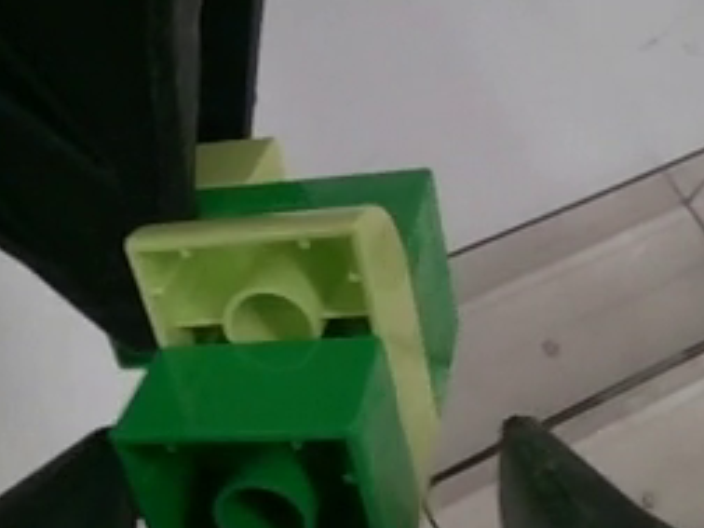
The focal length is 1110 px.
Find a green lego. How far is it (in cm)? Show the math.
Pixel: (269, 465)
Edge pixels: (132, 487), (414, 473)
Size in pixels = sqrt((414 - 132)^2 + (487 - 473)^2) = 282 px
True size: about 3.6 cm
Depth = focal length * true size / size in pixels = 1110 * 3.6 / 282 = 14.2 cm
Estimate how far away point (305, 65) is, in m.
0.542
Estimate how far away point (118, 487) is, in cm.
13.6
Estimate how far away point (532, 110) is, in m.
0.554
